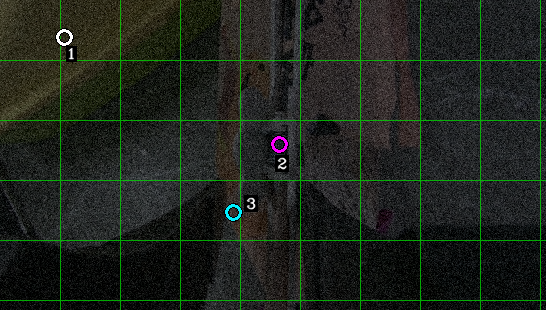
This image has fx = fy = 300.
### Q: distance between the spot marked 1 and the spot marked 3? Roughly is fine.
17 centimetres

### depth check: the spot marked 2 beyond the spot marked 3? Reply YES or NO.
NO

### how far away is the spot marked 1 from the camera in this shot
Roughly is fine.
21 centimetres

